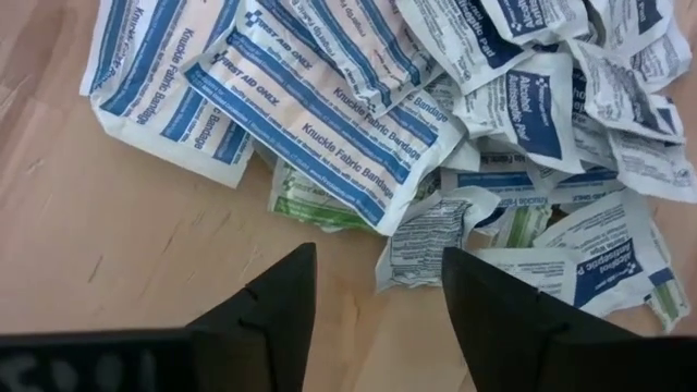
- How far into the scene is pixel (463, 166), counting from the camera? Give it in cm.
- Somewhere near 13.0 cm.
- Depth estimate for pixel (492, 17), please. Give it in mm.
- The depth is 133 mm.
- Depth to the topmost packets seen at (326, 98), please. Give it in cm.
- It's roughly 12.0 cm from the lens.
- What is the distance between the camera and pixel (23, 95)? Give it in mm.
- Roughly 115 mm.
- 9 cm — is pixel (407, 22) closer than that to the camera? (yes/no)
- no
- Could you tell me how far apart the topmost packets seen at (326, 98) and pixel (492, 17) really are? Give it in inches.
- ~2.8 in
